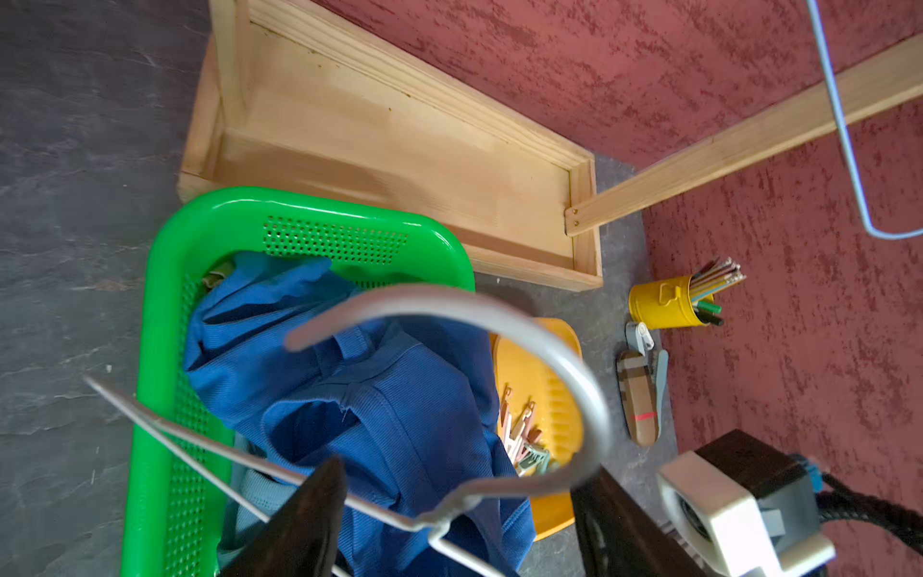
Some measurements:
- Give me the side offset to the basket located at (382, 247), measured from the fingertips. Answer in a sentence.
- The lateral shift required before the jaws line up with the basket located at (382, 247) is 8.2 centimetres left.
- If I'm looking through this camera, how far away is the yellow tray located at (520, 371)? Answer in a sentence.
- From where the picture was taken, the yellow tray is about 49.2 centimetres away.
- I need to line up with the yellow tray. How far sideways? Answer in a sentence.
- In the left-right direction, the yellow tray is displaced from the claw by 9.5 centimetres right.
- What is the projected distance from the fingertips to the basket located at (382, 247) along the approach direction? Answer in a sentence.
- Along the gripper's pointing direction, the basket located at (382, 247) lies ahead of the fingertips by 27.1 centimetres.
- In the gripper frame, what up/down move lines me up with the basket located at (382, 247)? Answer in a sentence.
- The up/down offset of the basket located at (382, 247) from the tool axis, in the gripper's frame, is 3.6 centimetres down.
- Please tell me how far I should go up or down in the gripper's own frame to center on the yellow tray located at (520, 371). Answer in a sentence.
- The up/down offset of the yellow tray located at (520, 371) from the tool axis, in the tool frame, is 24.2 centimetres down.
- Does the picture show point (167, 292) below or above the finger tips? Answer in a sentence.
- Point (167, 292) appears above the finger tips in the picture.
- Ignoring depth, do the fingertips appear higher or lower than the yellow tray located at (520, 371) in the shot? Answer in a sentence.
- In the shot, the fingertips appear lower than the yellow tray located at (520, 371).
